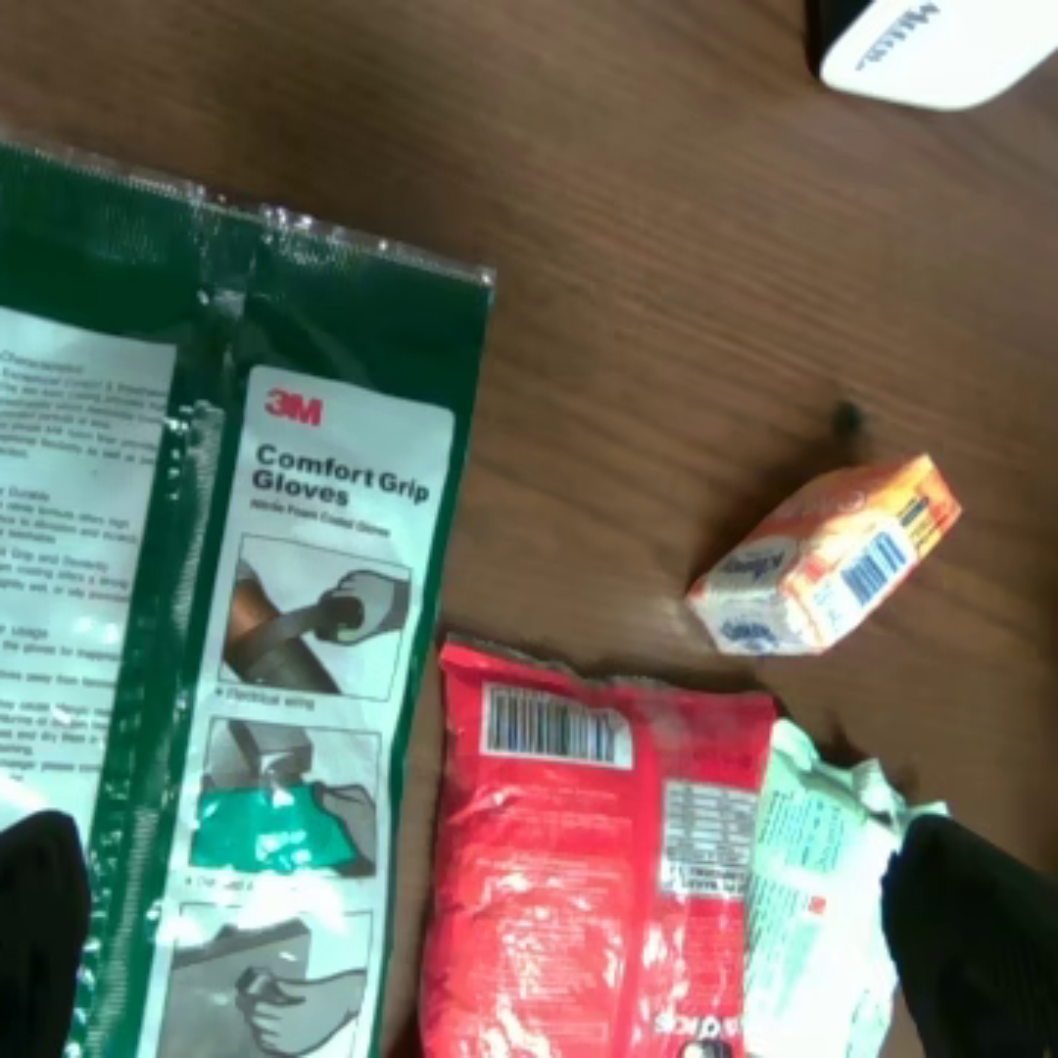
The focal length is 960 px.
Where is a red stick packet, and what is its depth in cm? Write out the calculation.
Position in the image: (580, 965)
Edge pixels: (439, 849), (747, 868)
Apparent span = √((747 − 439)² + (868 − 849)²) = 309 px
Actual span ≈ 9.0 cm
Depth = focal length × actual span / apparent span = 960 × 9.0 / 309 = 28.0 cm
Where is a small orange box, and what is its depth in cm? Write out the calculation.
Position in the image: (841, 542)
Edge pixels: (725, 651), (929, 460)
Apparent span = √((929 − 725)² + (651 − 460)²) = 279 px
Actual span ≈ 8.6 cm
Depth = focal length × actual span / apparent span = 960 × 8.6 / 279 = 29.6 cm
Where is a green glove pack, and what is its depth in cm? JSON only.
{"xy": [201, 407], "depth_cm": 25.3}
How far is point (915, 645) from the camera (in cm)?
35.5
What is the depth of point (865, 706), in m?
0.344
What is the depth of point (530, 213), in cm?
31.0
